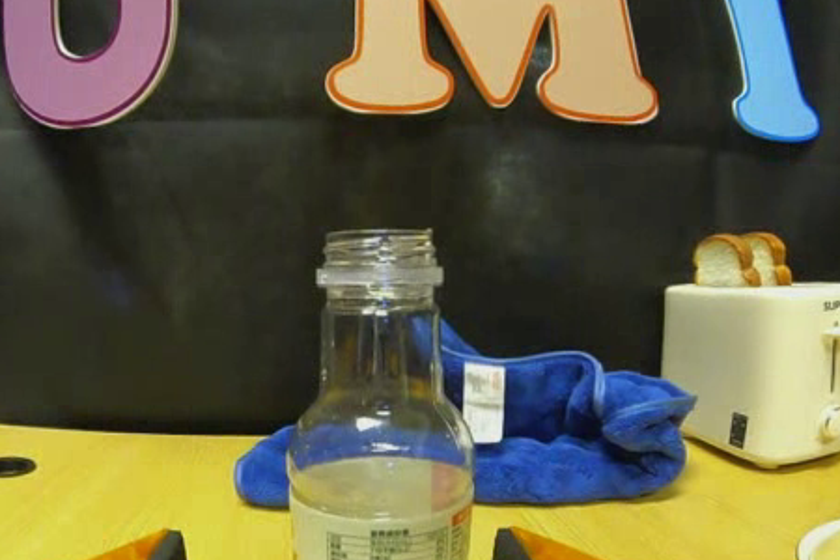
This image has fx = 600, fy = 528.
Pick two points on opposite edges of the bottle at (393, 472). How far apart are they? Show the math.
True size ≈ 5.4 cm
Edges: (288, 472), (471, 472)
Apparent size = 471 - 288 = 183 px
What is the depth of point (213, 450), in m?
0.518
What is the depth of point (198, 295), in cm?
53.5
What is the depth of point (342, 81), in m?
0.508
